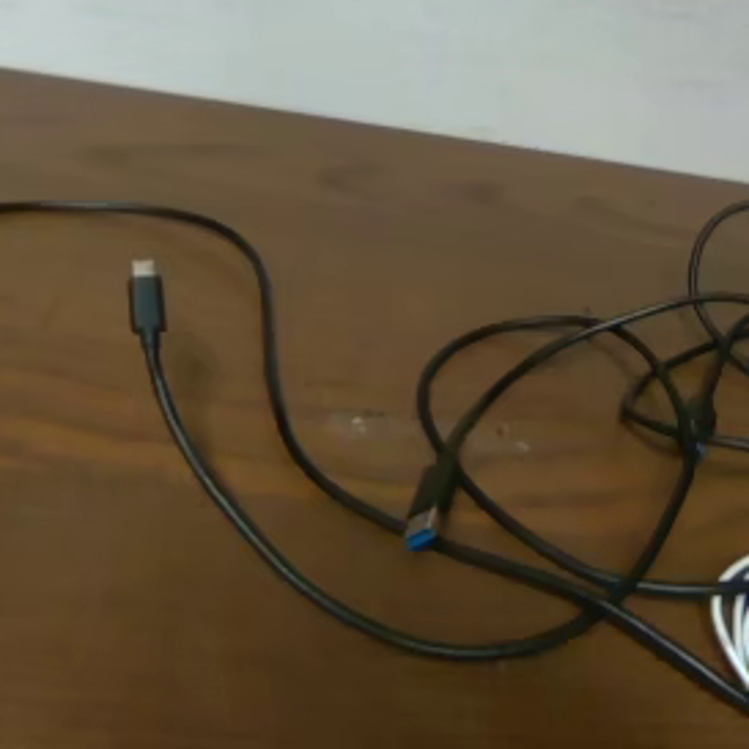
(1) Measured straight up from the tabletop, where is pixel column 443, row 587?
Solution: It's 0.0 in up.
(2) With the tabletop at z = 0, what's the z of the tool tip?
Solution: The drop is 6.4 in.
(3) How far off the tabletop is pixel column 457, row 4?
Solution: Its height is 3.6 in.
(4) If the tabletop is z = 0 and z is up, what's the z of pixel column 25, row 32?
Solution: Its height is 1.0 in.
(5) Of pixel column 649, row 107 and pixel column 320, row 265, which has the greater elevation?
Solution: Pixel column 649, row 107 is higher.
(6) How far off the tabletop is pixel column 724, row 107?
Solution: It's 2.1 in up.
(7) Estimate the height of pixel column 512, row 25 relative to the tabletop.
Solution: Its height is 3.3 in.
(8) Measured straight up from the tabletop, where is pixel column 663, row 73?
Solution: It's 2.7 in up.
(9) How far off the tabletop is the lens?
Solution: It's 9.5 in up.
